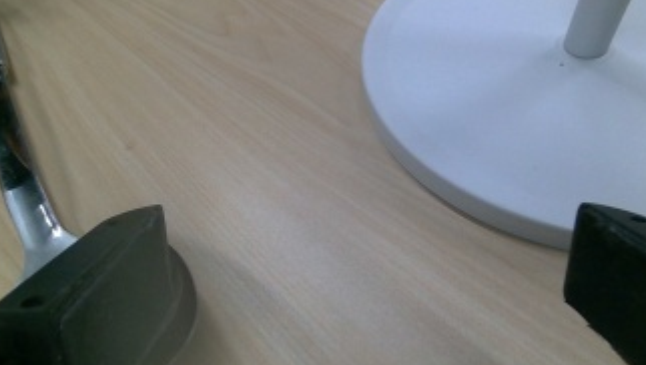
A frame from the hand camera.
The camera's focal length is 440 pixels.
<question>Based on this photo, what's the distance between the handle located at 7,145 and the spot at pixel 135,31? Use millimetres.</question>
<answer>109 mm</answer>
<question>What's the range from the camera to the handle located at 7,145? Use millimetres.</question>
<answer>223 mm</answer>
<question>I need to know which of the spot at pixel 368,65 and the spot at pixel 366,243 is farther from the camera.</question>
<answer>The spot at pixel 368,65</answer>
<question>Estimate the real-world distance between the spot at pixel 366,243 and the spot at pixel 141,75. Use millimetres.</question>
<answer>173 mm</answer>
<question>farther from camera: the spot at pixel 560,243 or the spot at pixel 283,187?</question>
<answer>The spot at pixel 283,187</answer>
